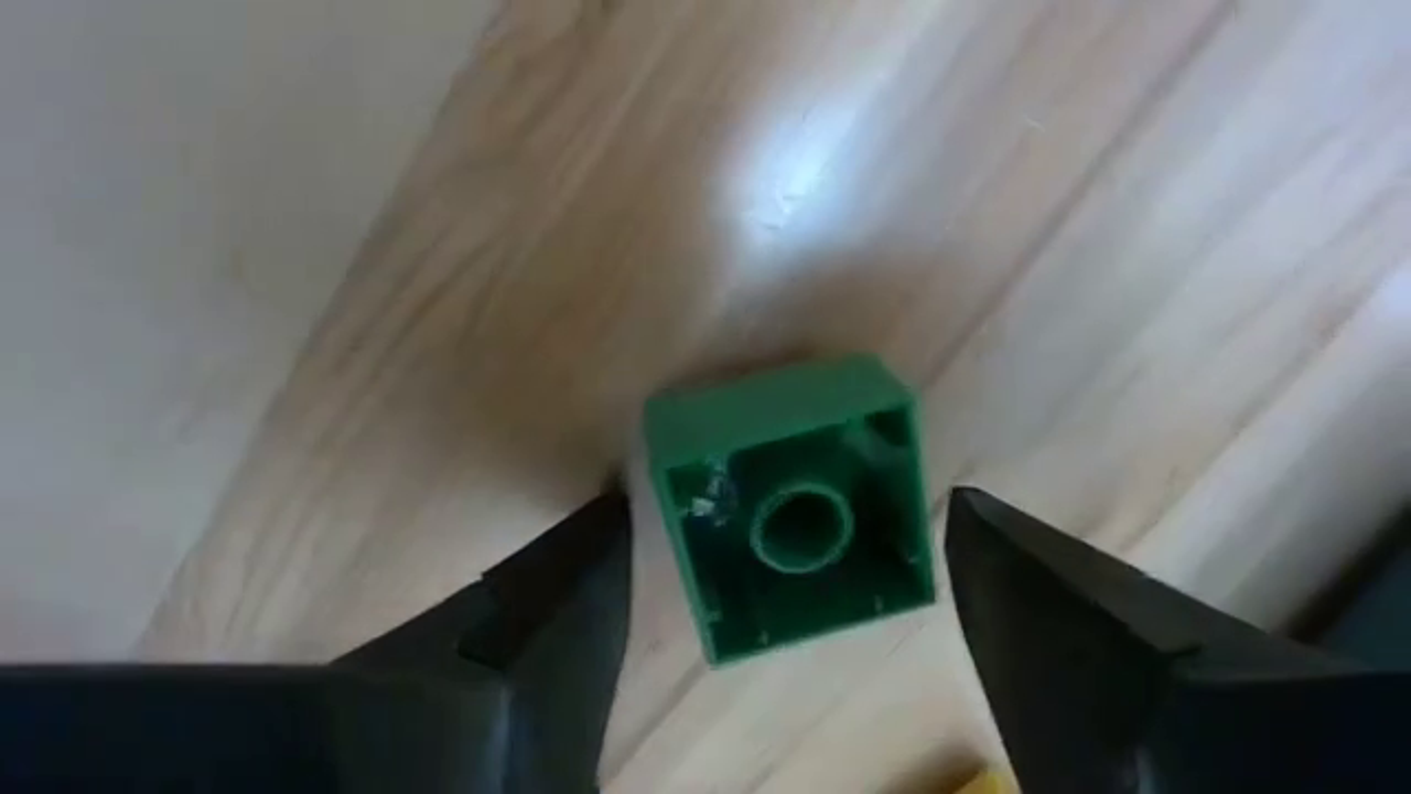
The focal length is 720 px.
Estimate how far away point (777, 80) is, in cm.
8.7
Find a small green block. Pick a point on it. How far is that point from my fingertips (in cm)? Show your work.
Where the fingertips would meet: pixel (785, 524), depth ≈ 10.9 cm
Small green block: pixel (777, 477), depth ≈ 8.7 cm
Ahead = object depth − fingertip depth = 8.7 − 10.9 = -2.2 cm
Right of the fingertips ≈ -0.3 cm
Down from the fingertips ≈ -0.9 cm
Total distance = √(ahead² + right² + down²) = √((-2.2)² + (-0.3)² + (-0.9)²) = 2.4 cm
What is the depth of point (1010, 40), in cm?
9.0
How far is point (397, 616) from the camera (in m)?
0.11
